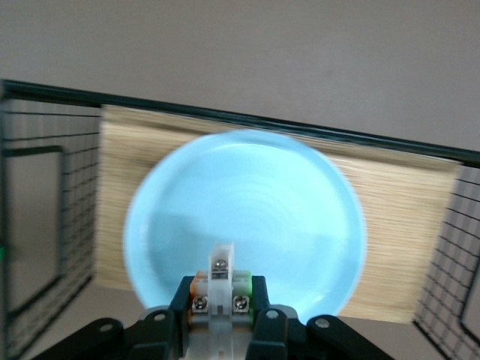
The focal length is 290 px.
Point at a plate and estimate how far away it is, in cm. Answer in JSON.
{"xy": [257, 190], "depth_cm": 23.5}
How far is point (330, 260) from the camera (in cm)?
24.4
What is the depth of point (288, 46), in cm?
36.4
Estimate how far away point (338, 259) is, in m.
0.242
